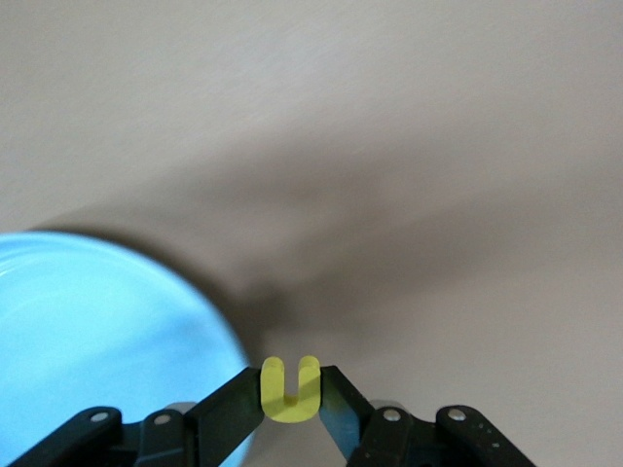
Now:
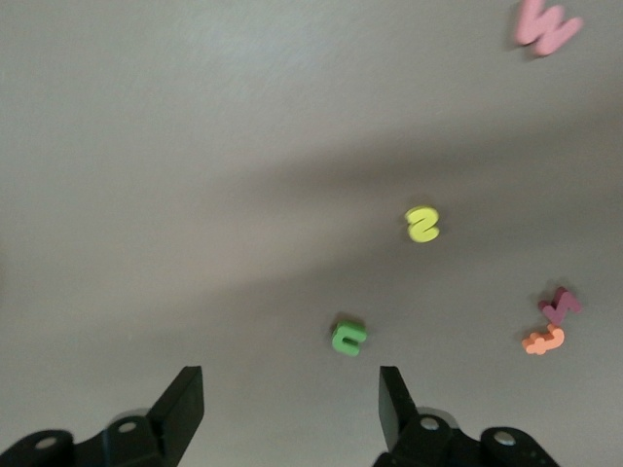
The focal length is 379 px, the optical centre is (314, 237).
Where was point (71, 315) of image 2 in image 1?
hidden
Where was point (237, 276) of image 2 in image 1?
[586, 345]
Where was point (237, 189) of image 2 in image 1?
[608, 246]
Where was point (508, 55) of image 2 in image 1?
out of view
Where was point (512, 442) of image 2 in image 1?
on the gripper
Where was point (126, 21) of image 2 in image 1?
[520, 67]
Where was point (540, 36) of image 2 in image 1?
out of view
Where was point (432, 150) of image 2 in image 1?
out of view
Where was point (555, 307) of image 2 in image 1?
out of view
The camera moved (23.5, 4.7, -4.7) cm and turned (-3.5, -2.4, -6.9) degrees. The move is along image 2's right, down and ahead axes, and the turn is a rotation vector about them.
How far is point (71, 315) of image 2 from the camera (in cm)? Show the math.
Match in image 1: hidden, so can't triangulate
Depth ≈ 29.8 cm
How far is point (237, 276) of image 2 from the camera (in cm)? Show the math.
Match in image 1: (586, 345)
Lens distortion: small
With the camera's turn undone = (586, 345) rotated by (3.5, 2.4, 6.9) degrees = (592, 356)
Parallax in x = 592 - 237 = 355 px
Pixels from centre = 592 - 314 = 278 px
Depth = (focal length · move right - pixels from centre · move ahead) / parallax = (379 · 23.5 - 278 · (-4.7)) / 355 = (8906.5 - (-1306.6)) / 355 = 10213.1 / 355 = 28.8 cm
